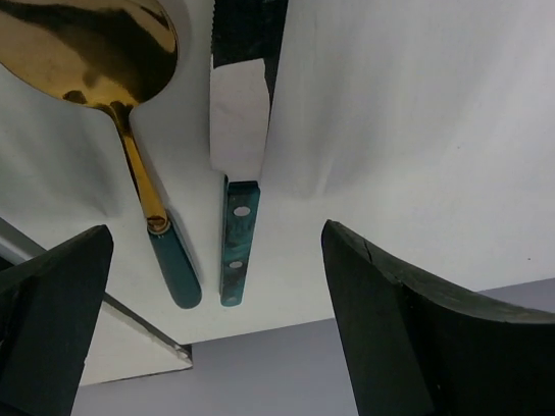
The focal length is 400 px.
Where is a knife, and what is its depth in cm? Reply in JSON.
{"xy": [245, 113], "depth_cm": 11.1}
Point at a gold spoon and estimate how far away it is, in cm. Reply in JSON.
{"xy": [76, 27], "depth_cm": 8.3}
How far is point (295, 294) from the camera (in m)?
0.251
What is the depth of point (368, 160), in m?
0.137
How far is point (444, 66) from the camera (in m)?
0.106
